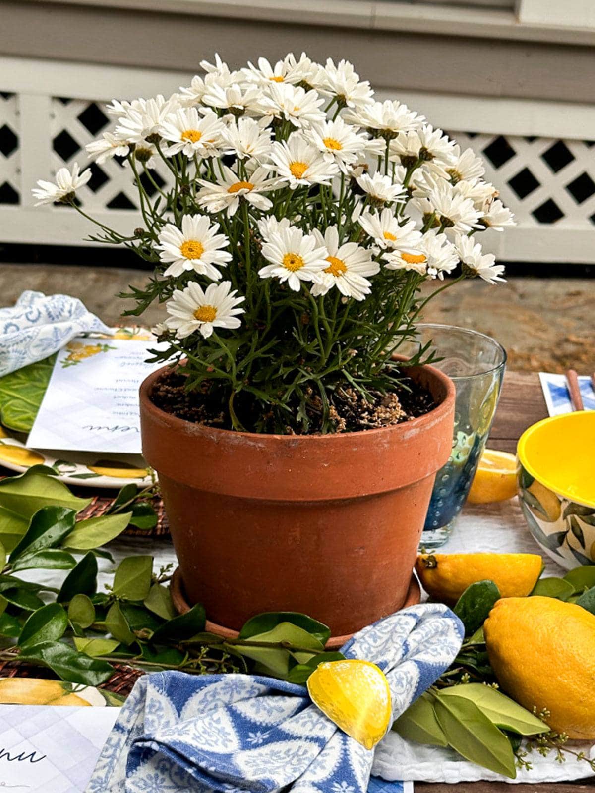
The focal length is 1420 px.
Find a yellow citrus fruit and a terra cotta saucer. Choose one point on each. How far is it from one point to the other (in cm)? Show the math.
Yellow citrus fruit: pixel (475, 569), depth ≈ 76.1 cm
Terra cotta saucer: pixel (234, 634), depth ≈ 74.1 cm
Gap across the image ≈ 13.2 cm
Depth gap = 76.1 - 74.1 = 2.0 cm
Straight-line distance = sqrt(gap across the image^2 + depth gap^2) = sqrt(13.2^2 + 2.0^2) = 13.4 cm
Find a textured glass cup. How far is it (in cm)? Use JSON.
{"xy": [469, 416], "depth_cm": 84.6}
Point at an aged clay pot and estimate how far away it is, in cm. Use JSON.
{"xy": [297, 511], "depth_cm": 71.5}
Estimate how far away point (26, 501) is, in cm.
81.9
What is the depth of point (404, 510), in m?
0.744
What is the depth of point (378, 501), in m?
0.727
